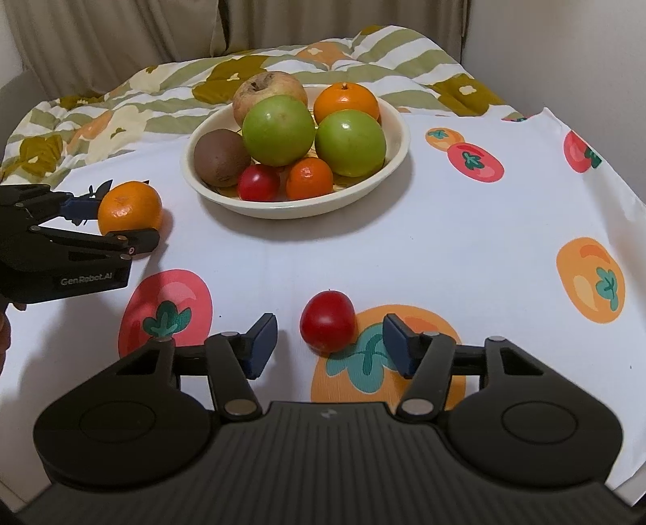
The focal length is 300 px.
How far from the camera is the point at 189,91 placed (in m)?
0.798

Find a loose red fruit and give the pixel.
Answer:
(328, 321)

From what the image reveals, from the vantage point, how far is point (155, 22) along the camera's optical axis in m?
0.847

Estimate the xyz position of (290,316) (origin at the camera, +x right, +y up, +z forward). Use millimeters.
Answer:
(-22, -41, 182)

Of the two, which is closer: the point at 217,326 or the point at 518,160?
the point at 217,326

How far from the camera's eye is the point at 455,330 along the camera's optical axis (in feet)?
0.554

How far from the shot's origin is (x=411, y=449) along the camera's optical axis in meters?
0.044

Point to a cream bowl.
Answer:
(363, 187)

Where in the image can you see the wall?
(615, 138)

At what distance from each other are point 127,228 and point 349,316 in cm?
17.6

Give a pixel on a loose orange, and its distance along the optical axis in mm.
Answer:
(129, 208), 192 mm

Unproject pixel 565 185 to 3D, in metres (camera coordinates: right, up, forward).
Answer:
(0.256, 0.068, 0.243)

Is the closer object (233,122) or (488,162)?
(488,162)

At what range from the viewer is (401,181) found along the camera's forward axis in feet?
0.818

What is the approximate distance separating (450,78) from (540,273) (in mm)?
802

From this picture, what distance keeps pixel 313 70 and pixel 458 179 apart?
0.660 meters

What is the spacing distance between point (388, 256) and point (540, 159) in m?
0.236

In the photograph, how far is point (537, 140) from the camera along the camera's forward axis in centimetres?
29.0

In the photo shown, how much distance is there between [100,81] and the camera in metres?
1.000

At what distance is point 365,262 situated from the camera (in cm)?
20.2

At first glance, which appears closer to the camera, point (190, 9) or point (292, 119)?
point (292, 119)
